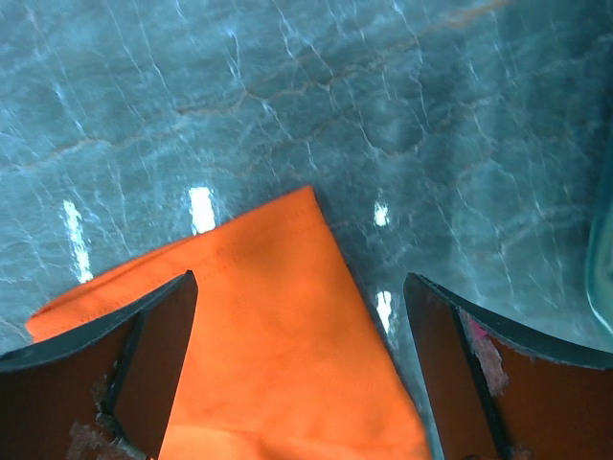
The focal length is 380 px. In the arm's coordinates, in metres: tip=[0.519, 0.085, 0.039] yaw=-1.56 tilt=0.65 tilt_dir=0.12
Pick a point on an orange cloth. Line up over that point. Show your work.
Orange cloth: at (290, 379)
Spot straight below the gripper: (304, 267)
Gap right in the image ≈ -0.008 m
Gap up in the image ≈ -0.060 m
Image right, in the arm's axes = (cos(yaw), sin(yaw)) = (cos(-1.56), sin(-1.56)) = (0.011, -1.000)
Image up, in the arm's axes = (-sin(yaw), cos(yaw)) = (1.000, 0.011)
Move = gap right · image right + gap up · image up = -0.008 · (0.011, -1.000) + (-0.060) · (1.000, 0.011) = (-0.060, 0.007) m
Goal = tip + move = (0.519, 0.085) + (-0.060, 0.007) = (0.459, 0.092) m
Distance to move = √((-0.060)² + 0.007²) = 0.060 m
Already lined up (within 0.02 m)? 0.060 ≥ 0.02, so no
